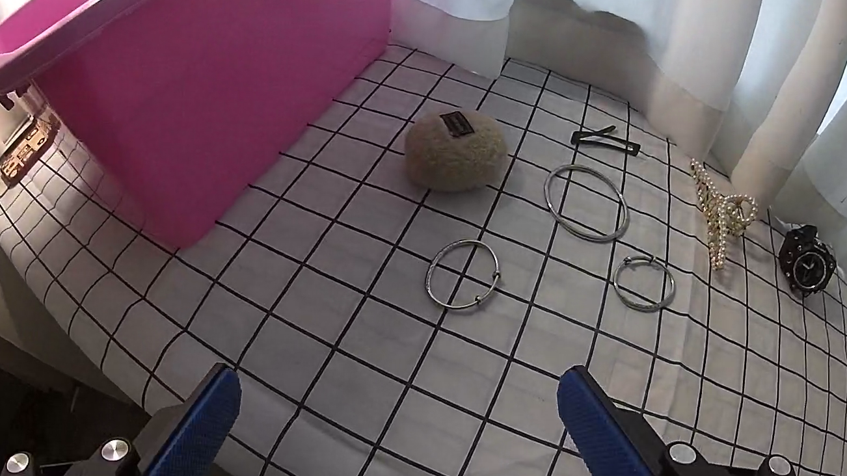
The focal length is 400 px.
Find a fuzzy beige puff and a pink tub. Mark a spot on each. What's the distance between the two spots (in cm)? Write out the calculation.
Fuzzy beige puff: pixel (440, 162), depth: about 25.7 cm
Pink tub: pixel (191, 51), depth: about 16.5 cm
Offset in the image plane: about 14.1 cm
Depth offset = 25.7 - 16.5 = 9.2 cm
Distance = sqrt(offset in the image plane^2 + depth offset^2) = sqrt(14.1^2 + 9.2^2) = 16.8 cm
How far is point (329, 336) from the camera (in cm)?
22.8
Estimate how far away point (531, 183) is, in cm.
29.0
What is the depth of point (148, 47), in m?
0.14
